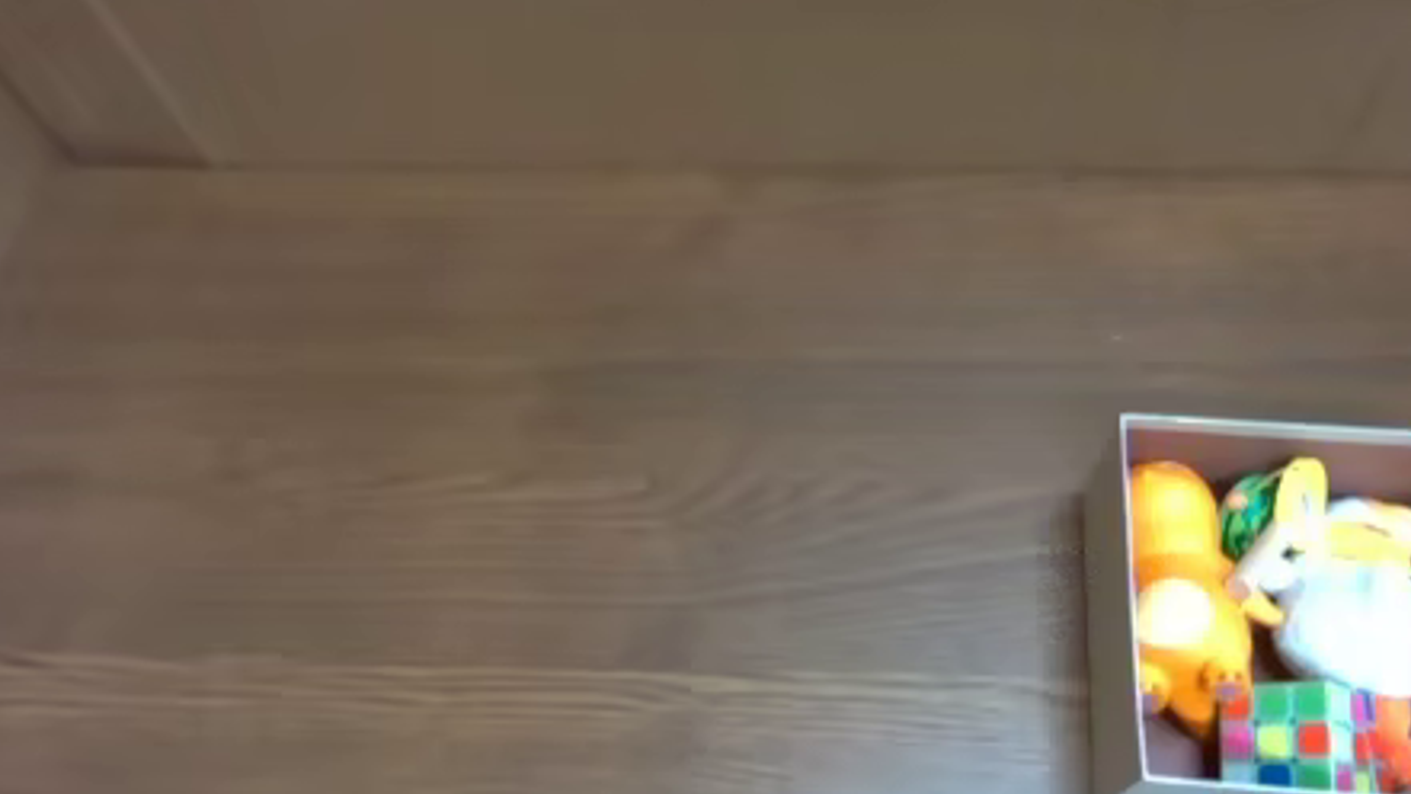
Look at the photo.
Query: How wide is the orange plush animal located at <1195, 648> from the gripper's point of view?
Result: 4.7 centimetres.
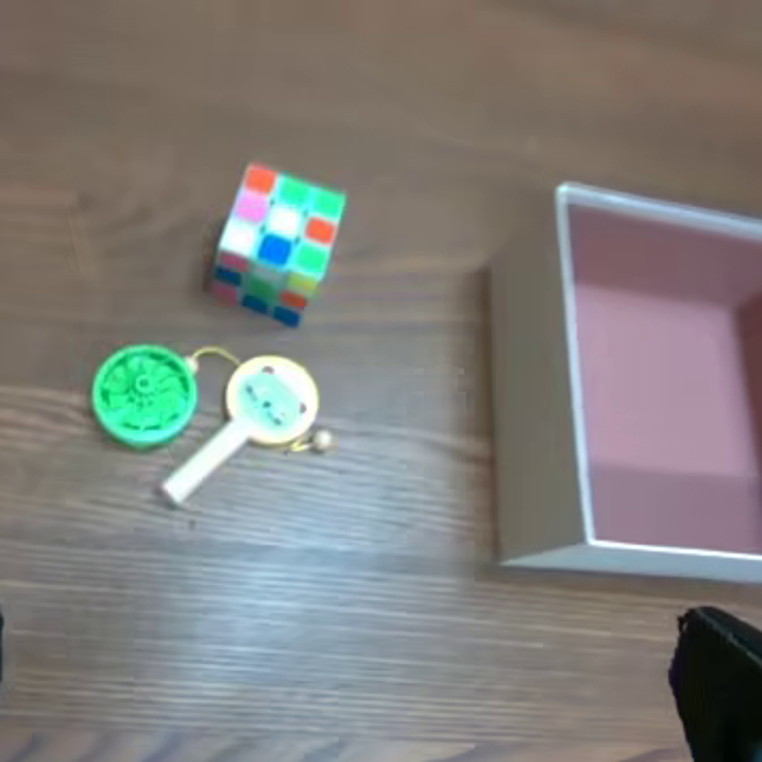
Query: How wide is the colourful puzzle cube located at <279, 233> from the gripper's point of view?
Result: 5.7 centimetres.
